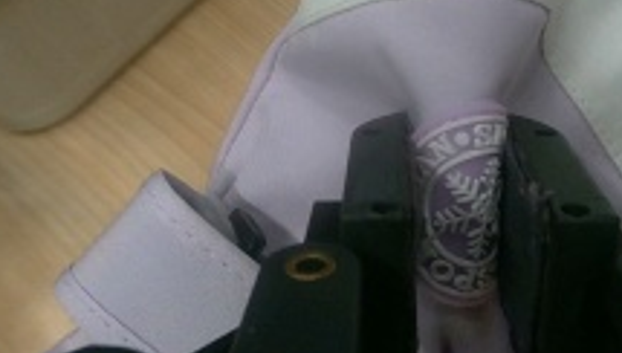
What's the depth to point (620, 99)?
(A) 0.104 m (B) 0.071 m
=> (A)
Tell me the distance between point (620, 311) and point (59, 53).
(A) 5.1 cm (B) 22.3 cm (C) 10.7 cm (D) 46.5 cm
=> (B)
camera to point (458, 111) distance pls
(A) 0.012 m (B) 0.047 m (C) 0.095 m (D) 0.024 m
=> (C)
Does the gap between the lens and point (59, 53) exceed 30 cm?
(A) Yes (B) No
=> (B)
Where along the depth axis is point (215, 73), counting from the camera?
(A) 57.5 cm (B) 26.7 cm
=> (B)
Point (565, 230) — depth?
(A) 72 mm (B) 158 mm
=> (A)
